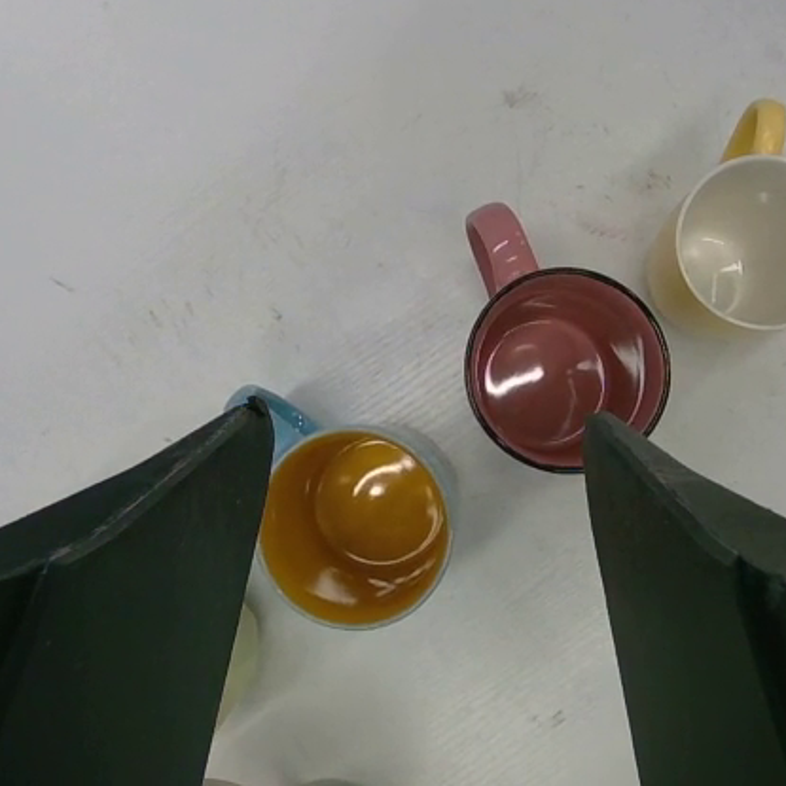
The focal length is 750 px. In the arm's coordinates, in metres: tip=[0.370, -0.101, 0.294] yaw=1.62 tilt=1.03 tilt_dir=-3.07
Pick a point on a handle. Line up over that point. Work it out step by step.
Handle: at (499, 245)
Spot straight below the gripper: (458, 439)
Offset right in the image ≈ 0.019 m
Offset up in the image ≈ 0.083 m
Image right, in the arm's axes = (cos(yaw), sin(yaw)) = (cos(1.62), sin(1.62)) = (-0.049, 0.999)
Image up, in the arm's axes = (-sin(yaw), cos(yaw)) = (-0.999, -0.049)
Move = offset right * image right + offset up * image up = 0.019 * (-0.049, 0.999) + 0.083 * (-0.999, -0.049) = (-0.084, 0.015) m
Target = tip + move = (0.370, -0.101) + (-0.084, 0.015) = (0.286, -0.086) m
Distance to move = sqrt((-0.084)^2 + 0.015^2) = 0.085 m
Lined up before the move (within 0.02 m)? 0.085 >= 0.02, so no
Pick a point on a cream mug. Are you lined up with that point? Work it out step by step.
Cream mug: at (750, 254)
Spot straight below the gripper: (458, 439)
Offset right in the image ≈ 0.161 m
Offset up in the image ≈ 0.103 m
Image right, in the arm's axes = (cos(yaw), sin(yaw)) = (cos(1.62), sin(1.62)) = (-0.049, 0.999)
Image up, in the arm's axes = (-sin(yaw), cos(yaw)) = (-0.999, -0.049)
Move = offset right * image right + offset up * image up = 0.161 * (-0.049, 0.999) + 0.103 * (-0.999, -0.049) = (-0.111, 0.156) m
Target = tip + move = (0.370, -0.101) + (-0.111, 0.156) = (0.259, 0.055) m
Distance to move = sqrt((-0.111)^2 + 0.156^2) = 0.191 m
Lined up (within 0.02 m)? 0.191 >= 0.02, so no
